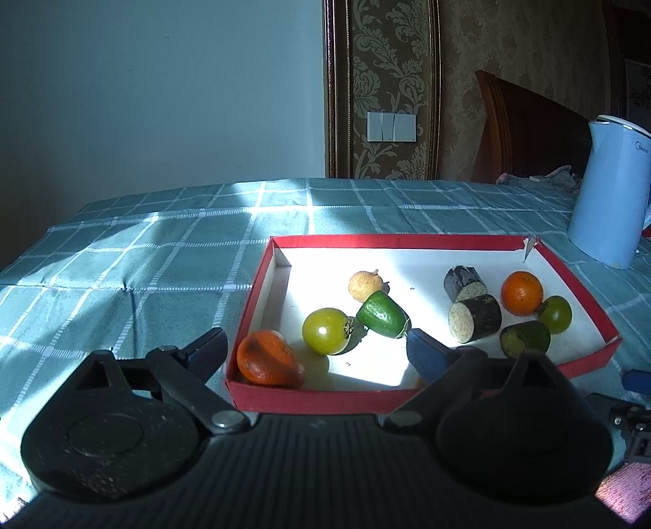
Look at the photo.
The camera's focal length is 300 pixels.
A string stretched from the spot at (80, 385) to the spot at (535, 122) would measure 151 cm.
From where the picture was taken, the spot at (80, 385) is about 6 cm away.
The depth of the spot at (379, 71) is 74 cm.
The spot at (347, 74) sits 71 cm from the camera.
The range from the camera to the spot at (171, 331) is 24 cm.
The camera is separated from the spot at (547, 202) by 55 cm.
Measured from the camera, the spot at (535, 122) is 97 cm away.
